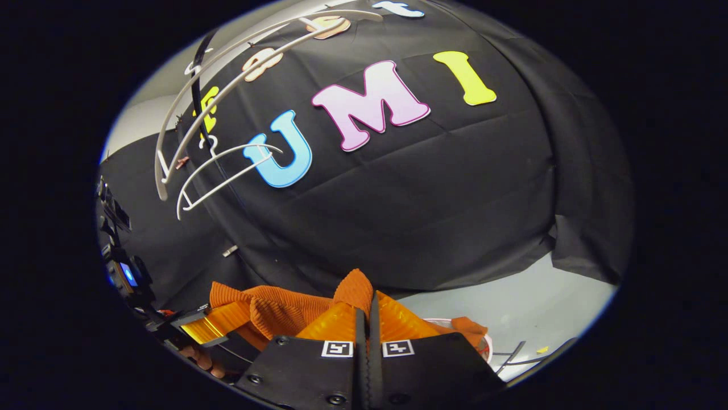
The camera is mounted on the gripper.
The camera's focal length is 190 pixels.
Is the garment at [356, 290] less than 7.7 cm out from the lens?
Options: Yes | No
No
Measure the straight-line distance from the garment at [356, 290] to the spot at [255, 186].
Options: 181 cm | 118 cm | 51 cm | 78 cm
78 cm
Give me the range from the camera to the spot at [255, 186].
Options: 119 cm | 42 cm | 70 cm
70 cm
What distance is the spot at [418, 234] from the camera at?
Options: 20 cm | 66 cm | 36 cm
66 cm
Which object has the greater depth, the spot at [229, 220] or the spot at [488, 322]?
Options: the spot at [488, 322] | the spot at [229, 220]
the spot at [229, 220]
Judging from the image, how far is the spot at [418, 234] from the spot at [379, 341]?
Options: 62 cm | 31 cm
62 cm
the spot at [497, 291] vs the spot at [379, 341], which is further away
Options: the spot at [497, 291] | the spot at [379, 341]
the spot at [497, 291]
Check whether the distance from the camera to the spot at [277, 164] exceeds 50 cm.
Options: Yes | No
Yes
